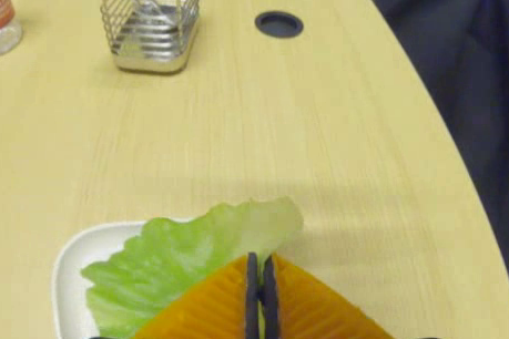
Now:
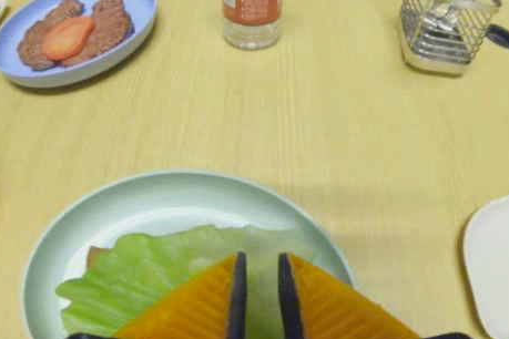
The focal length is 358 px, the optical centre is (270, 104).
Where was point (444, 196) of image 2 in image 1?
[64, 210]
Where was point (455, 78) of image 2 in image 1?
[166, 75]
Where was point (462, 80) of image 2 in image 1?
[177, 77]
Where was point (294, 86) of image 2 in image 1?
out of view
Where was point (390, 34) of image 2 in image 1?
[117, 32]
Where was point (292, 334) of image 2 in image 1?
on the gripper
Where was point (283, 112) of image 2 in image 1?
out of view
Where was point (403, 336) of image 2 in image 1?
on the gripper
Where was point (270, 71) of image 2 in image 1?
out of view
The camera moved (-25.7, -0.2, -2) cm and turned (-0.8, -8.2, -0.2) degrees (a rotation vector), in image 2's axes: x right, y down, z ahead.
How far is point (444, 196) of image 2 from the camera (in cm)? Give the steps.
In image 1: (64, 210)
Lens distortion: too large to triangulate
Depth by eye: about 25.6 cm
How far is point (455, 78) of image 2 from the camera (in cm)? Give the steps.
In image 1: (166, 75)
Lens distortion: too large to triangulate
Depth by eye: about 35.3 cm
